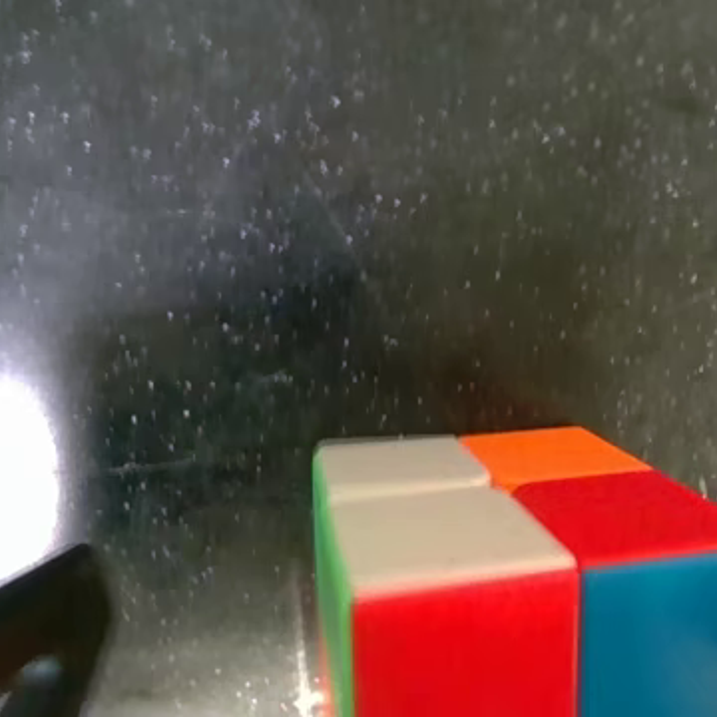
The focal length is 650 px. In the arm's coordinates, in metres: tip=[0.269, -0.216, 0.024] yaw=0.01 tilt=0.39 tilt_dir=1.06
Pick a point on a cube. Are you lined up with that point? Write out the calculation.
Cube: at (678, 566)
Spot straight below the gripper: (404, 564)
Gap right in the image ≈ 0.023 m
Gap up in the image ≈ 0.014 m
Image right, in the arm's axes = (cos(yaw), sin(yaw)) = (cos(0.01), sin(0.01)) = (1.000, 0.010)
Image up, in the arm's axes = (-sin(yaw), cos(yaw)) = (-0.010, 1.000)
Move = gap right × image right + gap up × image up = 0.023 × (1.000, 0.010) + 0.014 × (-0.010, 1.000) = (0.023, 0.014) m
New position = tip + move = (0.269, -0.216) + (0.023, 0.014) = (0.292, -0.202) m
Distance to move = √(0.023² + 0.014²) = 0.027 m
Lined up (within 0.02 m)? 0.027 ≥ 0.02, so no
